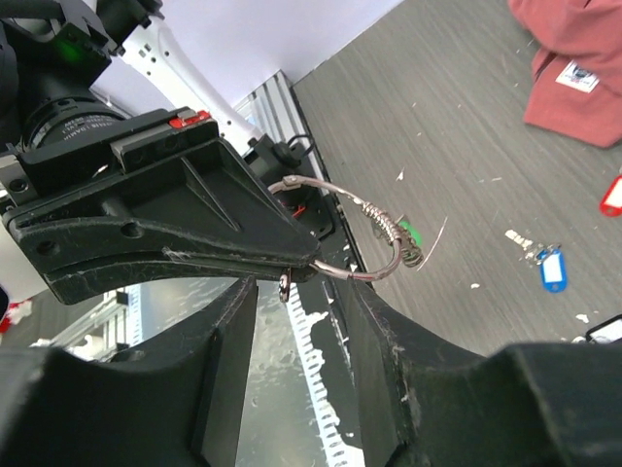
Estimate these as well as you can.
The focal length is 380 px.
quick q: point (366, 231) under 70 cm from the cam? True or false? Answer: True.
How far is point (413, 317) from me, looking through this camera, in cm? Just the number. Answer: 47.2
Does the camera see point (296, 293) at a greater distance than point (268, 244)? True or false? Answer: True.
Could you check which is nearer to the camera, point (277, 240) or point (35, 123)? Answer: point (277, 240)
